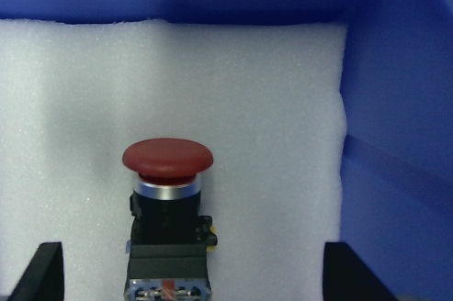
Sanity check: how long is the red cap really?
1.4 inches
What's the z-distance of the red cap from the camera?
6.6 inches
